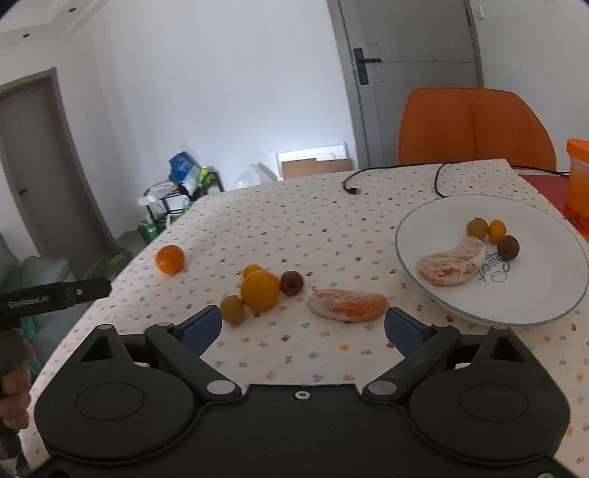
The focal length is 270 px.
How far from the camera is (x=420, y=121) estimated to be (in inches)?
23.83

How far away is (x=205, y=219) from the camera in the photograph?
0.498 metres

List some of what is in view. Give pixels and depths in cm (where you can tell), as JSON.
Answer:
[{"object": "peeled segment", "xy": [348, 304], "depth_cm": 22.0}, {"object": "plate", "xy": [544, 301]}]

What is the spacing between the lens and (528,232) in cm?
23.5

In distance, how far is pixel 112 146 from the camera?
1.910 meters

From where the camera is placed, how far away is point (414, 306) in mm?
224

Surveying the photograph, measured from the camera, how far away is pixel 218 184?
193.2 centimetres

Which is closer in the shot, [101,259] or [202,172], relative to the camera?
[202,172]

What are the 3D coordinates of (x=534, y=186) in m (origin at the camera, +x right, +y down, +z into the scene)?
(0.420, -0.103, 0.359)

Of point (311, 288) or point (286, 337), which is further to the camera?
point (311, 288)

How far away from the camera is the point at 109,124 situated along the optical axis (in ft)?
5.885

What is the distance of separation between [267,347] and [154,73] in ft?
7.111

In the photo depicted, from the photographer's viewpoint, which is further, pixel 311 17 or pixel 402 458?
pixel 311 17

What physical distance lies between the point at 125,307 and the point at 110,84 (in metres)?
2.348

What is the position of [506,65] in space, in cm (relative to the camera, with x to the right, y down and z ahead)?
(103.7, -90.8, 87.7)

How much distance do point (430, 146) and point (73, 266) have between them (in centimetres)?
280.4

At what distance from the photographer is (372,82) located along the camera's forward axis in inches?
54.63

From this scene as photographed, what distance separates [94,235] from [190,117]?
1534 millimetres
